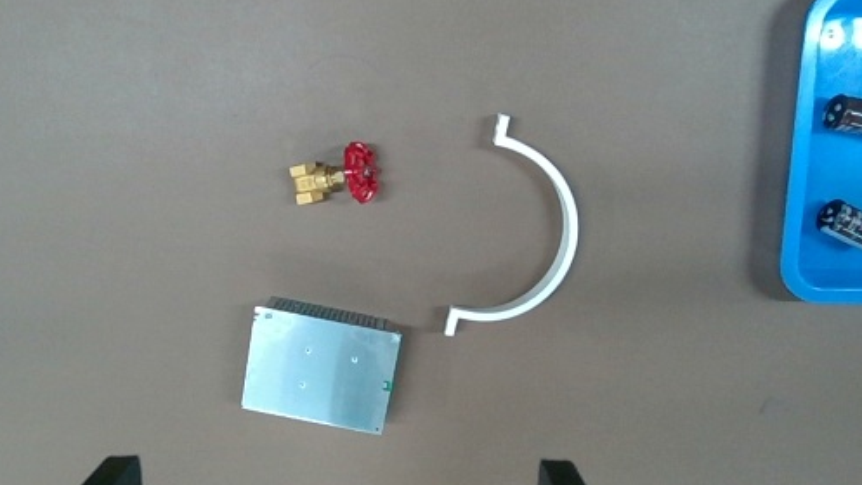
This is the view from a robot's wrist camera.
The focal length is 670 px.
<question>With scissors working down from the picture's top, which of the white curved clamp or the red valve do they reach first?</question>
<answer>the red valve</answer>
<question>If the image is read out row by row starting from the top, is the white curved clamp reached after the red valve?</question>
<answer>yes</answer>
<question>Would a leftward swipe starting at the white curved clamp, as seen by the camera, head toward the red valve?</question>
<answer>yes</answer>
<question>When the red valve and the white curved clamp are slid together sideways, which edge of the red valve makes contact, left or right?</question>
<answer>right</answer>
